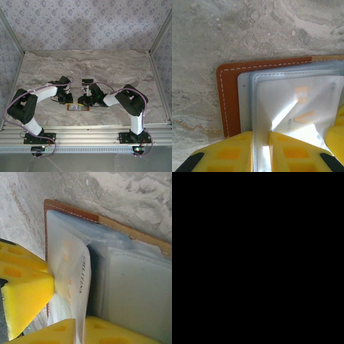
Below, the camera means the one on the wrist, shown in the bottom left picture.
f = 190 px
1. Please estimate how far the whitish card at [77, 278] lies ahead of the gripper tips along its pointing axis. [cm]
0.8cm
